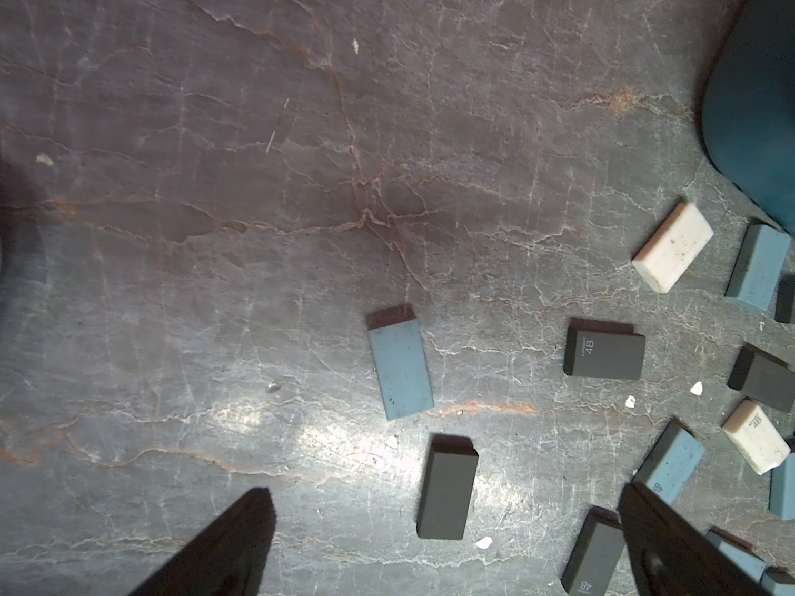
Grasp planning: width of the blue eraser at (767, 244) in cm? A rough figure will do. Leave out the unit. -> 3
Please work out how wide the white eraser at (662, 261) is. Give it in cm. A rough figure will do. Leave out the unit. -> 3
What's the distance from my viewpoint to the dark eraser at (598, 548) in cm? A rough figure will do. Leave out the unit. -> 21
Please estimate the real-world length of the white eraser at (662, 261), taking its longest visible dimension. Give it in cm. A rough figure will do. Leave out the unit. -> 5
